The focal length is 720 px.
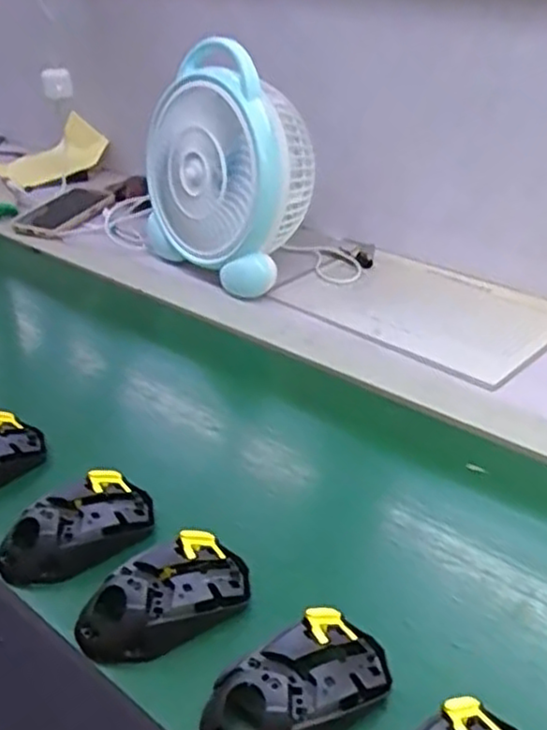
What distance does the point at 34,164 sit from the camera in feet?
4.230

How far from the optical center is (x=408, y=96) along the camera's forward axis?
96.1 cm

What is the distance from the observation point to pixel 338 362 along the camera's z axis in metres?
0.759

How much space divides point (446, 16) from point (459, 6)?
0.022 meters

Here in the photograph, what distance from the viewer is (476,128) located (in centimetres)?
90.0

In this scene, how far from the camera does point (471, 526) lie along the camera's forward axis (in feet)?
1.811

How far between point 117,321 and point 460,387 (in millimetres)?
654

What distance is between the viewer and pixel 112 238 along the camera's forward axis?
1.036 meters

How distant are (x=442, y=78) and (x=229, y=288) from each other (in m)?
0.355

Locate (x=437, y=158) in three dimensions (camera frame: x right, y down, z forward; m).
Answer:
(0.207, -0.258, 0.954)

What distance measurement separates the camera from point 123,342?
4.003 feet

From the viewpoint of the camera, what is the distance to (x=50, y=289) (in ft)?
3.777

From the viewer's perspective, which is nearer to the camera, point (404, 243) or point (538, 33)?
point (538, 33)

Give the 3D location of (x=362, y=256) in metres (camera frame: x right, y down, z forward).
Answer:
(0.116, -0.140, 0.969)

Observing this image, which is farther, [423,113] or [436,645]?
[423,113]

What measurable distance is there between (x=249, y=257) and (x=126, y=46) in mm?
585

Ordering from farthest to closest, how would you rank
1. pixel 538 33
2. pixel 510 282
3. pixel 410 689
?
pixel 510 282 > pixel 538 33 > pixel 410 689

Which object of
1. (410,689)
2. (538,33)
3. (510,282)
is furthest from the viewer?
(510,282)

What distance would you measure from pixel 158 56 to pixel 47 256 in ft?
1.428

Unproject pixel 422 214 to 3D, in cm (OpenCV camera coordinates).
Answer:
(19.6, -19.6, 98.8)

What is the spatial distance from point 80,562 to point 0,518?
0.392 ft

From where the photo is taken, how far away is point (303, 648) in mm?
416

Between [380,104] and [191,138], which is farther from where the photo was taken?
[380,104]
